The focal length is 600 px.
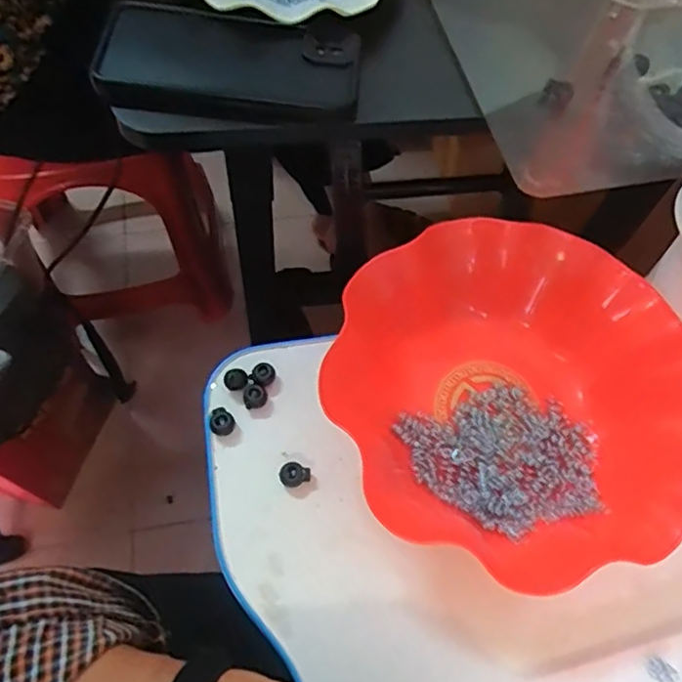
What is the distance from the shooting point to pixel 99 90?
37.9cm

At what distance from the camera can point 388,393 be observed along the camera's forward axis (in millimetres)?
386

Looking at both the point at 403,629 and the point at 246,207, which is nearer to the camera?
the point at 403,629

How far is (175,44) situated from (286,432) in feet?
0.864

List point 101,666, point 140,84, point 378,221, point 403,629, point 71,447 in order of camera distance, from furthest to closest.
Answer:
point 71,447
point 378,221
point 140,84
point 403,629
point 101,666

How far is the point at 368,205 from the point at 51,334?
1.547 ft

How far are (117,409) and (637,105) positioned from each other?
94.1 centimetres

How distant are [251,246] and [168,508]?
63.9cm

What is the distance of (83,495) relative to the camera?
1022 mm

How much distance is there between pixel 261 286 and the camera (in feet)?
1.889

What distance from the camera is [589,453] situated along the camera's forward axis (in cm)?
38.5

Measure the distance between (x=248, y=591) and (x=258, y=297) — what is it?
302 mm

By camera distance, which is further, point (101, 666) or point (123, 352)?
point (123, 352)

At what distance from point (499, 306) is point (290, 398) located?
0.160m

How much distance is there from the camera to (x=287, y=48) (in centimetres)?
39.7

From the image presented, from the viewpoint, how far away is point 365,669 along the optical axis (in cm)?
33.1

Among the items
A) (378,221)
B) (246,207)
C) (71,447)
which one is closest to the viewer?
(246,207)

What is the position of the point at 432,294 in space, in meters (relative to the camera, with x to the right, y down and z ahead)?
(0.064, -0.032, 0.418)

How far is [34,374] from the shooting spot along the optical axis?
78.9cm

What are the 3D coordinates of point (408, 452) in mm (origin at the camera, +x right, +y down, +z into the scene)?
(43, 71, 378)

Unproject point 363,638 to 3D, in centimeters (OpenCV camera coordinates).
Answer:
(1.3, 17.0, 33.8)

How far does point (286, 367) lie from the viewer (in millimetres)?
414

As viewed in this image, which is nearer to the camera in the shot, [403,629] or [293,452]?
[403,629]
